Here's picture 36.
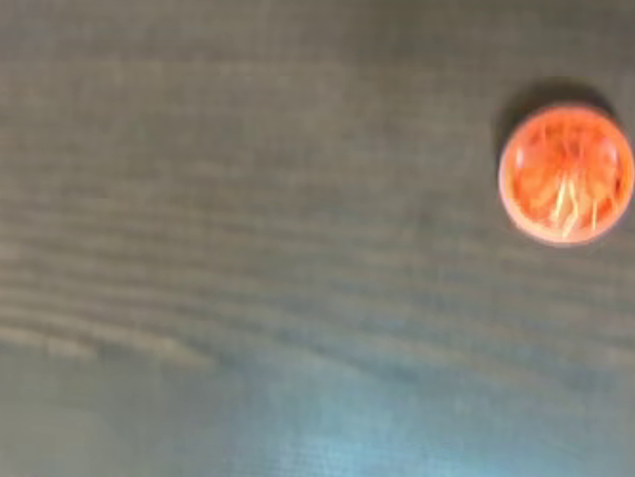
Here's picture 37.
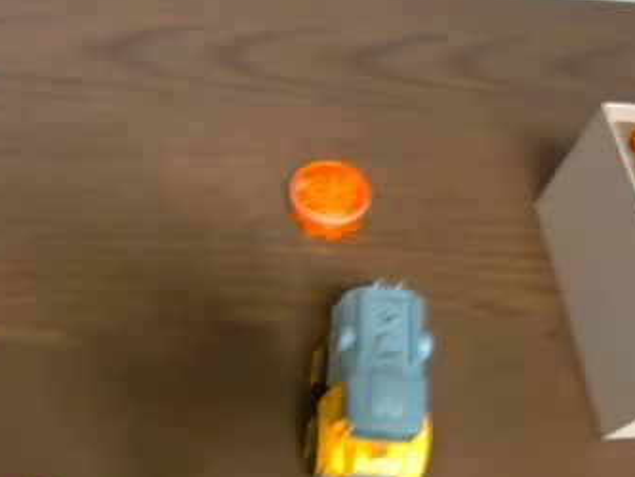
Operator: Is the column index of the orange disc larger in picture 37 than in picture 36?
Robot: no
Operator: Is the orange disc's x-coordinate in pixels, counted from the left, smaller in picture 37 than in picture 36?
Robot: yes
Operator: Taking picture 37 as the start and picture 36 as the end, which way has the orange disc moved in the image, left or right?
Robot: right
